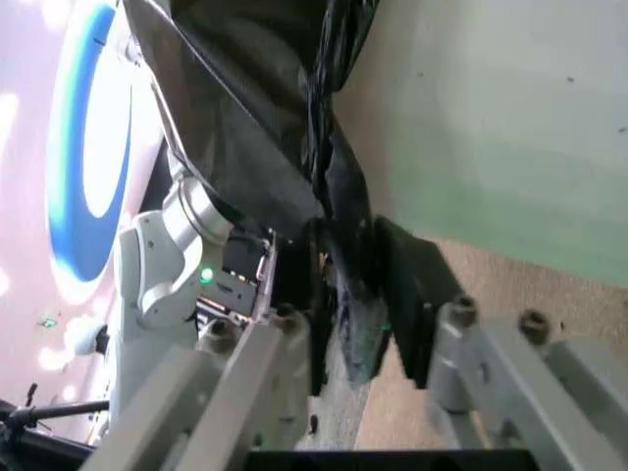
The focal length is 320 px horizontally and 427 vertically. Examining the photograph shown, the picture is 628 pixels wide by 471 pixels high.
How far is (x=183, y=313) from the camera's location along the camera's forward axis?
0.370m

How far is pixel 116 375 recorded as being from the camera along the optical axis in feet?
1.219

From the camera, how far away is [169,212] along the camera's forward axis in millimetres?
349

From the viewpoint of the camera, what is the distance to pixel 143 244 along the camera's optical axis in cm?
33.9

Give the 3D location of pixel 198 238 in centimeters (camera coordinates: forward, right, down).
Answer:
(34.3, -12.1, 0.2)

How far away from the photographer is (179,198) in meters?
0.347

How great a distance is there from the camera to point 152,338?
0.374 m

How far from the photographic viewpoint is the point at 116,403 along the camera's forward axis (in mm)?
371

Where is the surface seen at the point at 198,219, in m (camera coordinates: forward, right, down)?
(0.343, -0.120, -0.014)

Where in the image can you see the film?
(340,266)

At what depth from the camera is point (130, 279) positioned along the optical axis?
1.130ft
